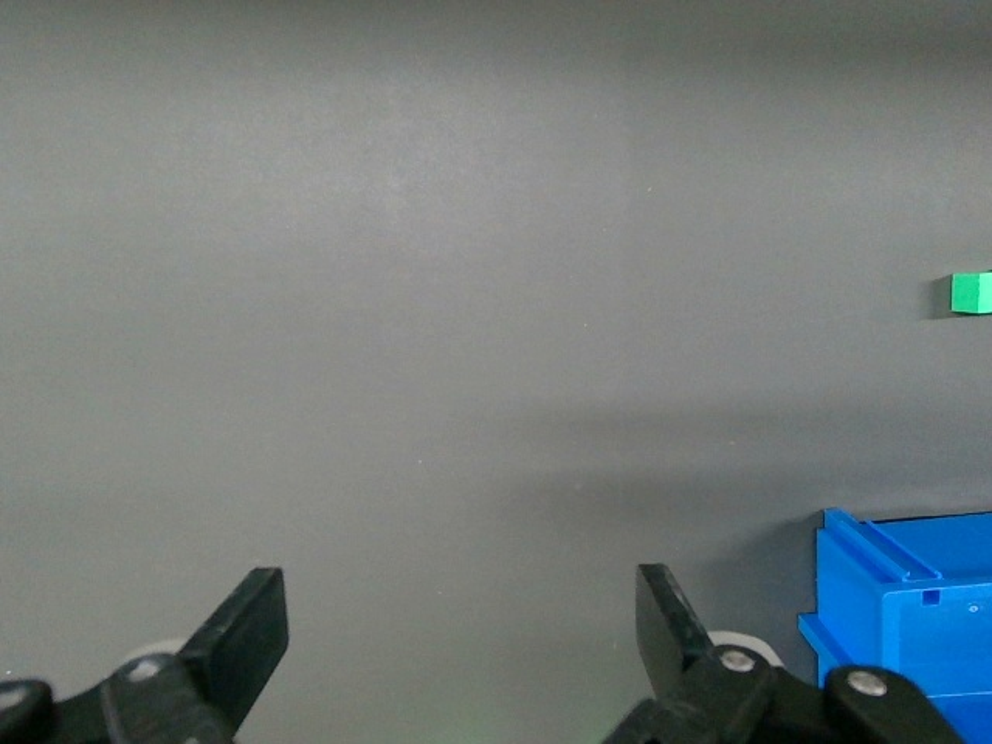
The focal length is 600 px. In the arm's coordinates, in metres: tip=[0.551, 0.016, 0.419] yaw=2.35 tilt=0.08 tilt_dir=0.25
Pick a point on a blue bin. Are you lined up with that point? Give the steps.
Blue bin: pixel (904, 588)
Spot straight below the gripper: (508, 373)
Gap right in the image ≈ 0.305 m
Gap up in the image ≈ -0.148 m
Image right, in the arm's axes = (cos(yaw), sin(yaw)) = (cos(2.35), sin(2.35)) = (-0.703, 0.711)
Image up, in the arm's axes = (-sin(yaw), cos(yaw)) = (-0.711, -0.703)
Move = gap right × image right + gap up × image up = 0.305 × (-0.703, 0.711) + (-0.148) × (-0.711, -0.703) = (-0.109, 0.321) m
Target = tip + move = (0.551, 0.016) + (-0.109, 0.321) = (0.442, 0.337) m
Length of the move = √((-0.109)² + 0.321²) = 0.339 m
Lined up (within 0.02 m)? 0.339 ≥ 0.02, so no
